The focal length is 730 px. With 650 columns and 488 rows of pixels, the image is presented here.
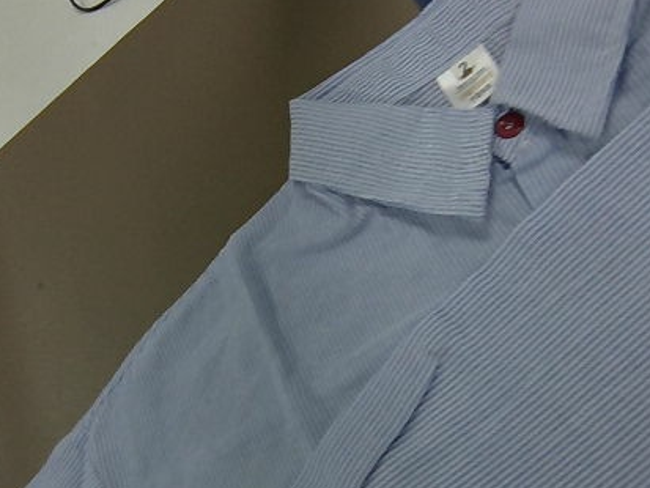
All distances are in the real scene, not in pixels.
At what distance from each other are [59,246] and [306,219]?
17.7 centimetres

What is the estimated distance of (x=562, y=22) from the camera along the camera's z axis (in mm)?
310

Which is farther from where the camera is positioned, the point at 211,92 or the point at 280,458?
the point at 211,92

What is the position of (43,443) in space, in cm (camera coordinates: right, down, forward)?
(-15.9, 11.2, 41.0)

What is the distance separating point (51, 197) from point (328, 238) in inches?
8.21

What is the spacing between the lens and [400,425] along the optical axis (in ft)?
1.00

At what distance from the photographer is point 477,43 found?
339mm

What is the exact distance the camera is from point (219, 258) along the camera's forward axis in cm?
38.2

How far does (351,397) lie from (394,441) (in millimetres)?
29

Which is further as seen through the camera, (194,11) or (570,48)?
(194,11)

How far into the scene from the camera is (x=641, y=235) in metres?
0.28

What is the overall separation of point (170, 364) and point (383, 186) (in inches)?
5.72

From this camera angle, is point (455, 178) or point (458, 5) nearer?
point (455, 178)

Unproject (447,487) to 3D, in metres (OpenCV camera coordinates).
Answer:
(0.049, 0.098, 0.288)

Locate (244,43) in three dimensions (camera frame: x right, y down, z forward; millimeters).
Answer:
(-45, -113, 416)

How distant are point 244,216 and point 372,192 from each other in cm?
7.8

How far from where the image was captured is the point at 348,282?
0.34 m

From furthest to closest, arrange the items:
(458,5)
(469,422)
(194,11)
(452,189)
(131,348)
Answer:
(194,11)
(131,348)
(458,5)
(452,189)
(469,422)

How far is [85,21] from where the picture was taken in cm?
67.0

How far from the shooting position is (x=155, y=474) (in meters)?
0.36

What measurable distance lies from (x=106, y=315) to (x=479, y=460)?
22.9cm

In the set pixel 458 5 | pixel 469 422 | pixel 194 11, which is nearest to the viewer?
pixel 469 422

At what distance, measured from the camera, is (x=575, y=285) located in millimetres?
285
